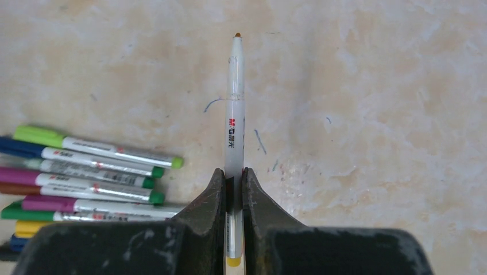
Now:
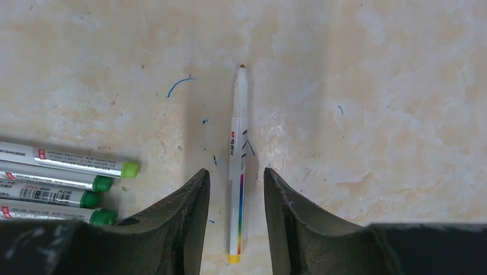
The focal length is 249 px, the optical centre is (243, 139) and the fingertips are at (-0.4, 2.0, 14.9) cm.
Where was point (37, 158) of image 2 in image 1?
[116, 153]
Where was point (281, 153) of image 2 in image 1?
[286, 153]
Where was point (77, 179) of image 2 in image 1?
[141, 168]
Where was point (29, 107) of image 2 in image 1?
[113, 119]
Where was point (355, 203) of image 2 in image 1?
[346, 193]
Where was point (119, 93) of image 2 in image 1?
[172, 109]
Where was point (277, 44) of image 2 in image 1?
[280, 76]
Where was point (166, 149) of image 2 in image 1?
[202, 149]
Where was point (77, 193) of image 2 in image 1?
[140, 178]
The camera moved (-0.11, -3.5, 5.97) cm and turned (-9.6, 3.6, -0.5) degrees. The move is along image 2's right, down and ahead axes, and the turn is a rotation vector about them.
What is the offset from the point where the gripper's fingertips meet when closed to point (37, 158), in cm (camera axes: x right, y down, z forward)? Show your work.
Same point in image 1: (116, 153)
Lens distortion: small
With the camera's turn undone = (116, 153) rotated by (9.6, -3.6, 0.5) degrees = (95, 110)
Disparity in x = 95 − 37 = 58 px
Pixels from centre = 95 − 243 = -148 px
Depth = (focal length × move right − pixels from centre × move ahead) ÷ disparity = (249 × (-0.11) − (-148) × 5.97) ÷ 58 = (-27.39 − (-883.56)) ÷ 58 = 856.17 ÷ 58 = 14.8 cm
Right of the camera ≈ -12.4 cm
Down from the camera ≈ 1.2 cm
From the fingertips = (right, down, depth) − fingertips = (-12.4, 1.2, 14.8) − (-0.4, 2.0, 14.9) = (-12.0, -0.8, -0.1) cm
Would the fingertips close on that exact spot? no
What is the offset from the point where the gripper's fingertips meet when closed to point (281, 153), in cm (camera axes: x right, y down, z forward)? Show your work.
Same point in image 1: (286, 153)
Lens distortion: small
With the camera's turn undone = (286, 153) rotated by (9.6, -3.6, 0.5) degrees = (270, 112)
Disparity in y = 112 − 153 = -41 px
Pixels from centre = 112 − 139 = -27 px
Depth = (focal length × move down − pixels from centre × move ahead) ÷ disparity = (249 × (-3.5) − (-27) × 5.97) ÷ (-41) = (-871.5 − (-161.19)) ÷ (-41) = -710.31 ÷ (-41) = 17.3 cm
Right of the camera = (x − centre x) × depth ÷ focal length = (281 − 243) × 17.3 ÷ 249 = 2.6 cm
Down from the camera = (y − centre y) × depth ÷ focal length = (153 − 139) × 17.3 ÷ 249 = 1.0 cm
From the fingertips = (right, down, depth) − fingertips = (2.6, 1.0, 17.3) − (-0.4, 2.0, 14.9) = (3.0, -1.0, 2.4) cm
Would the fingertips close on that exact spot? no
